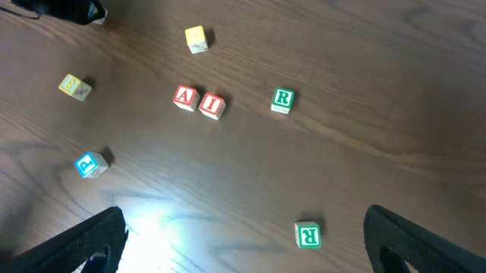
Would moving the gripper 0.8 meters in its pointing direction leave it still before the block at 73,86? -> No.
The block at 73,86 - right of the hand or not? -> No.
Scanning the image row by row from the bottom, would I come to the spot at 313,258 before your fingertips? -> Yes.
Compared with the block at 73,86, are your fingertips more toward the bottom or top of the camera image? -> Bottom.
